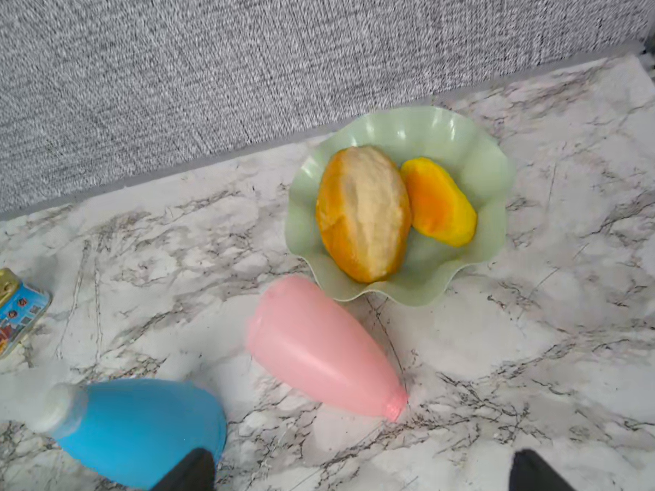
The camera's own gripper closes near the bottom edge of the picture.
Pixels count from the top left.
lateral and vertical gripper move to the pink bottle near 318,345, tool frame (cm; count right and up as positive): -4, -10
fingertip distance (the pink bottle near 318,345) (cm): 21
